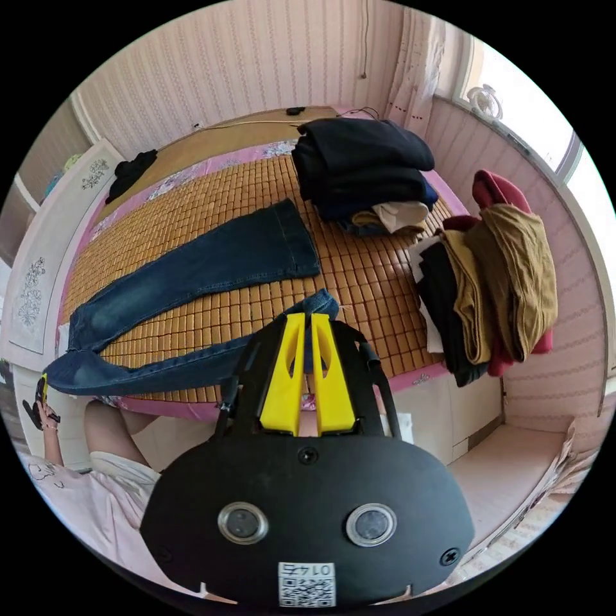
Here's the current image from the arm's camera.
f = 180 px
What depth does the camera see the point at x=185, y=321 at? I need it in millimeters. Return JSON.
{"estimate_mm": 365}

What's the z-distance of the point at x=284, y=205 from the camera? I need it in millimeters. Return JSON.
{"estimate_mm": 443}

camera to the point at x=245, y=244 distance pls
I need it in millimeters. Return JSON.
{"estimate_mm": 407}

Estimate how far from the lens the point at x=374, y=165 is. I need it in millimeters. Return JSON.
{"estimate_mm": 256}

Say whether the point at x=446, y=192 is located less than 200 millimetres from the camera that shot this. Return JSON.
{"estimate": false}

How far back from the lens is the point at x=417, y=355? I need it in millimeters. Return JSON.
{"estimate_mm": 326}

Work out how far the point at x=231, y=172 is from the camera's viewpoint. I need it in millimeters. Return JSON.
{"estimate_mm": 531}

